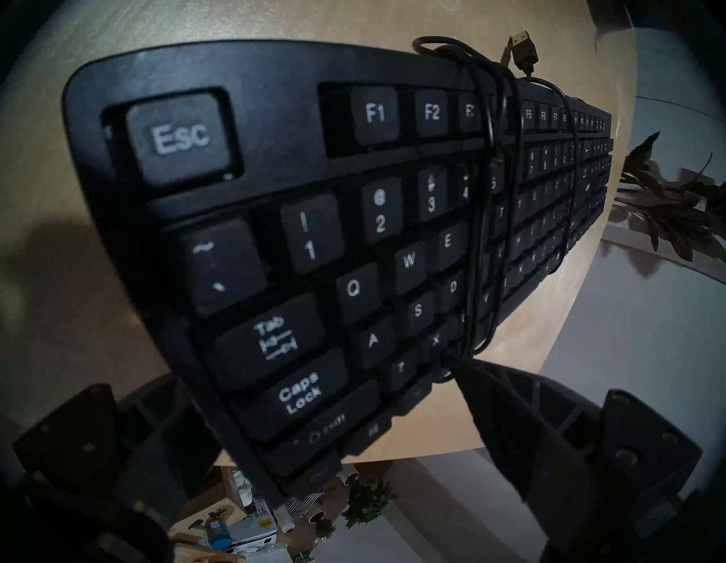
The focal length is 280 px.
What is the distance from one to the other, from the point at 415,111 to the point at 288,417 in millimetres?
79

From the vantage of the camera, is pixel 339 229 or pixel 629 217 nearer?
pixel 339 229

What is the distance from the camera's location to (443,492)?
150.5 cm

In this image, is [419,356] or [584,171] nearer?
[419,356]

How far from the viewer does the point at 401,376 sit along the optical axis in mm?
84

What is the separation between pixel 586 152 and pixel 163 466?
0.279 metres

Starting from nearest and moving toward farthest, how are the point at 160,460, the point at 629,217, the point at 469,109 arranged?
the point at 160,460 < the point at 469,109 < the point at 629,217

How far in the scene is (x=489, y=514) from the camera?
1.282 m

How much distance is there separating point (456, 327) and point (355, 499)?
1.752 m

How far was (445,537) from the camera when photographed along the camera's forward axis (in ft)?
4.472

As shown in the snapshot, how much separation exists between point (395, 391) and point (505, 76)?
0.375 feet

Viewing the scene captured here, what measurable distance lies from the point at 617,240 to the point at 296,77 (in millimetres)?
1959

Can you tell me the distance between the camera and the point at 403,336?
0.083 metres

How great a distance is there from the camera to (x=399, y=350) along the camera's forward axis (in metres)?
0.082

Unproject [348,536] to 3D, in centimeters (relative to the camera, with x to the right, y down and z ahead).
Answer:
(-7.0, 168.0, 155.6)

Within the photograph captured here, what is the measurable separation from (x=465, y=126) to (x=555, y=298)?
13.35 inches

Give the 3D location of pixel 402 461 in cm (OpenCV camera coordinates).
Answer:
(29.6, 122.8, 175.5)

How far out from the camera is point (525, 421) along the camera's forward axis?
0.211 ft

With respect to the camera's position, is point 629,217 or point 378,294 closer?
point 378,294

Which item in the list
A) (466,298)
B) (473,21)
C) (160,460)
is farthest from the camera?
(473,21)

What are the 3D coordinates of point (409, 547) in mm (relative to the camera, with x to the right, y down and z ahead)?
(286, 1513, 1303)

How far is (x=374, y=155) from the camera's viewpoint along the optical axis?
0.060 meters

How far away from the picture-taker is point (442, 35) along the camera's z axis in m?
0.120
